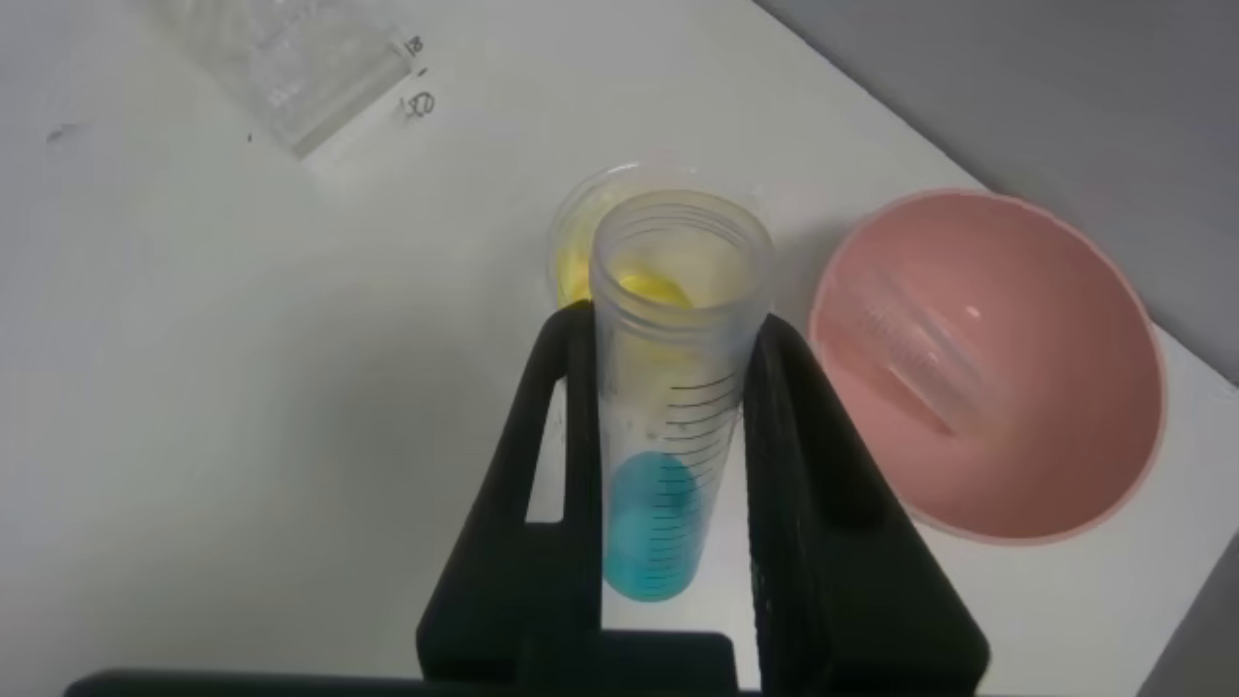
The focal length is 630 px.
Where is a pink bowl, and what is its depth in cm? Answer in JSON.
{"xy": [1009, 277], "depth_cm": 29.5}
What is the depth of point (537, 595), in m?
0.072
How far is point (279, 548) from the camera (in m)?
0.286
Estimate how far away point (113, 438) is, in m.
0.294
